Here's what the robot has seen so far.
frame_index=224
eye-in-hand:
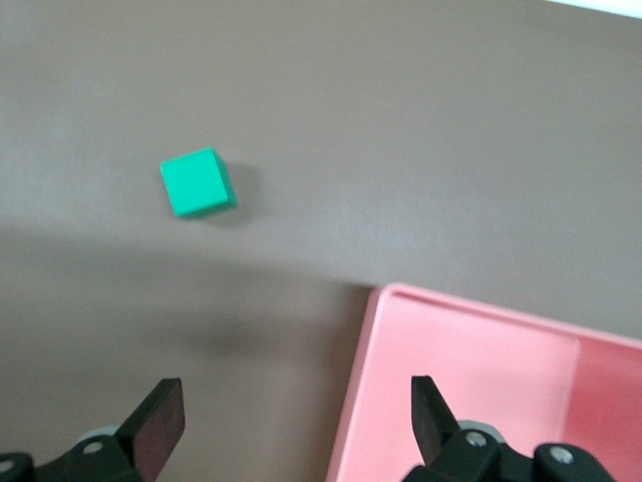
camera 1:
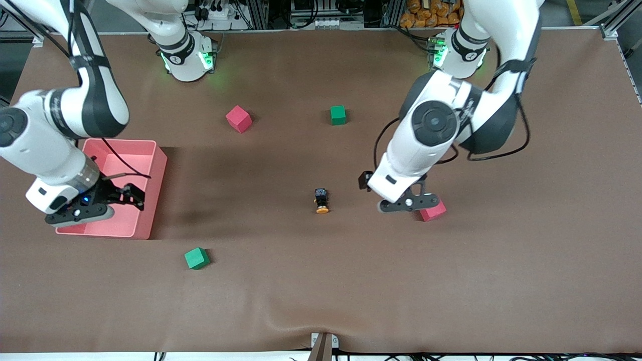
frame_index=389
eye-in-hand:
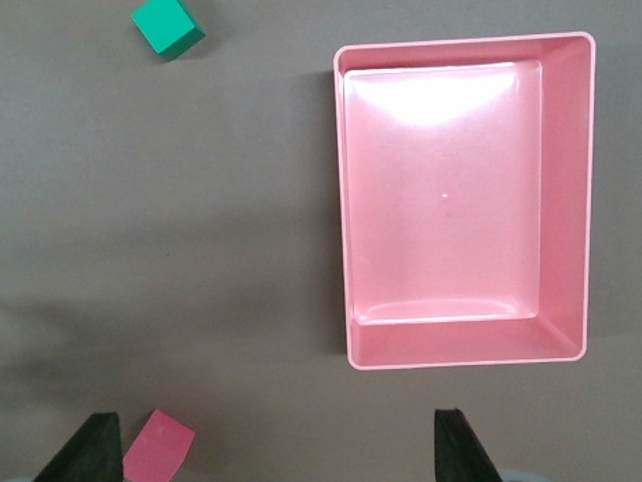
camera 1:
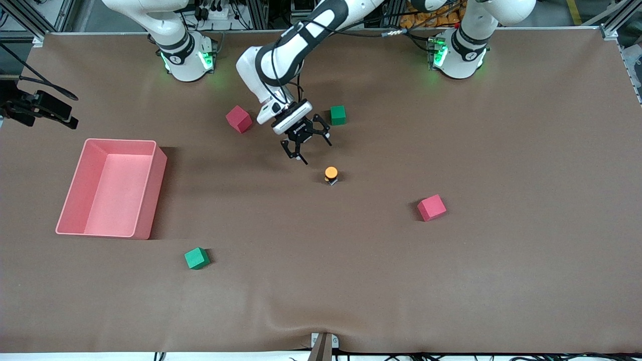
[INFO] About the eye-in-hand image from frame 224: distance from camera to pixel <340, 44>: 393 mm
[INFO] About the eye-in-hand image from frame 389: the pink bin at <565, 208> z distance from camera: 557 mm
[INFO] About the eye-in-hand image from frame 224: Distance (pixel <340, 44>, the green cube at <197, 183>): 204 mm
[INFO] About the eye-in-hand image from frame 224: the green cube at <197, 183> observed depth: 335 mm
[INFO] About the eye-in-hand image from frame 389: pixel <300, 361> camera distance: 658 mm
